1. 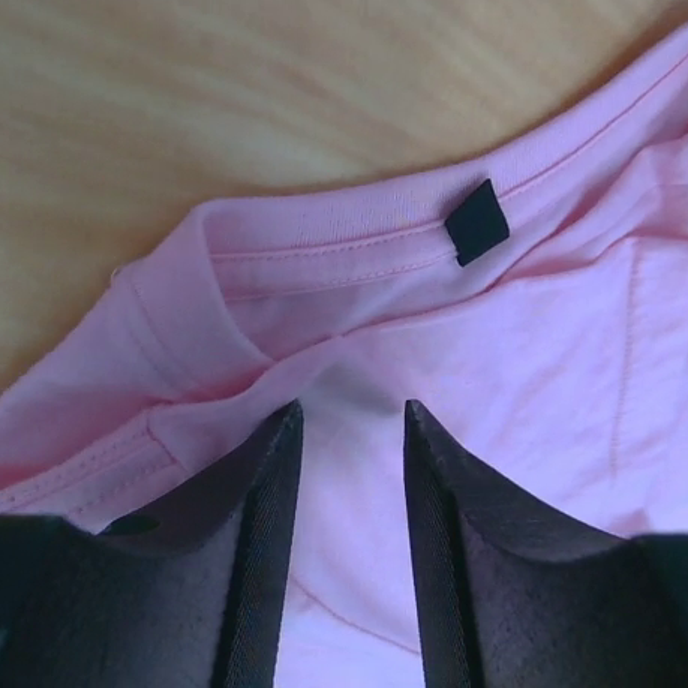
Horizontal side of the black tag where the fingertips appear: left
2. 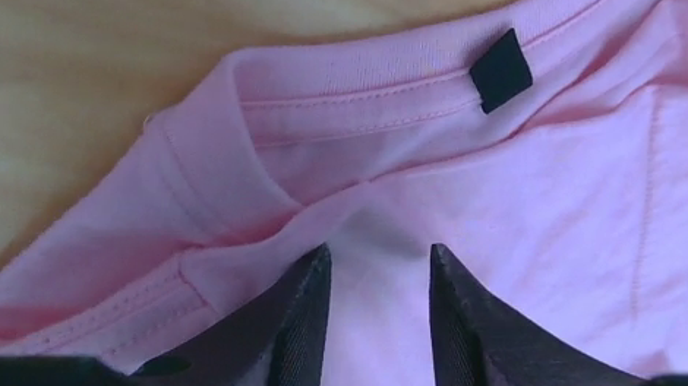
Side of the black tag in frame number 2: right.
